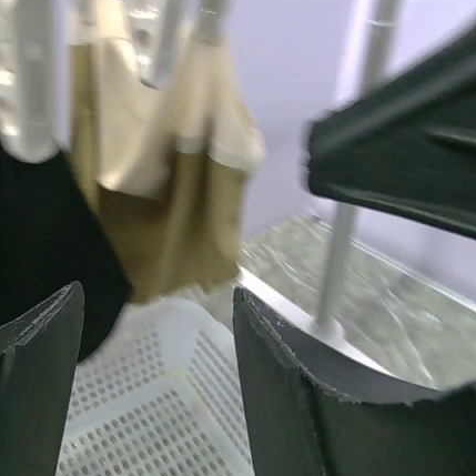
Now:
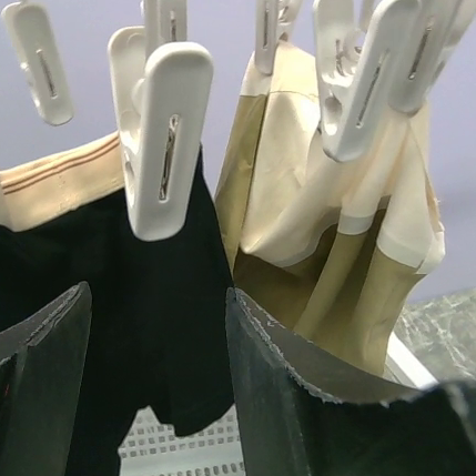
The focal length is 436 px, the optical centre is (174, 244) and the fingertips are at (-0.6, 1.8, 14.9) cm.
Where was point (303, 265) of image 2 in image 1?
[159, 189]
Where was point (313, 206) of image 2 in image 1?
[156, 137]
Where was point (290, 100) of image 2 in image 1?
[115, 45]
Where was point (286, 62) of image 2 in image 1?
[106, 11]
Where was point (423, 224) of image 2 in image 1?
[240, 133]
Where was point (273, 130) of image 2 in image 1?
[106, 75]
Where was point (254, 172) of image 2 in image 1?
[98, 116]
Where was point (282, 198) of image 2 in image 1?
[128, 134]
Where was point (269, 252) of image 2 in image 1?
[130, 185]
